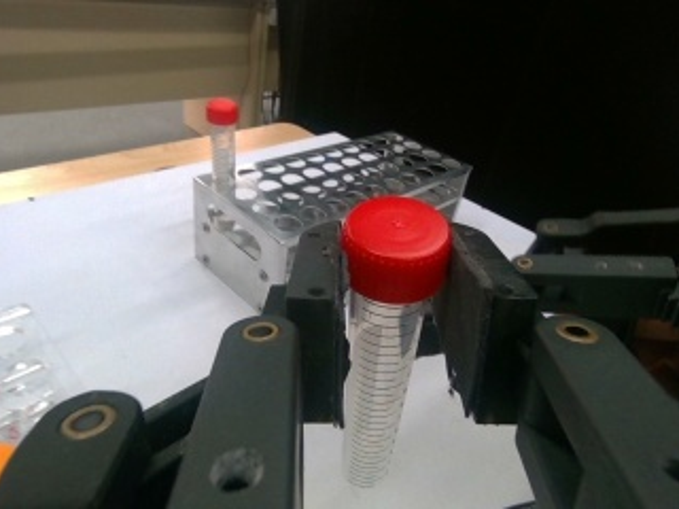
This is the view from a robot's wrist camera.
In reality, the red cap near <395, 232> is 22 millimetres wide.
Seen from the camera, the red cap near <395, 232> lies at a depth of 100 millimetres.
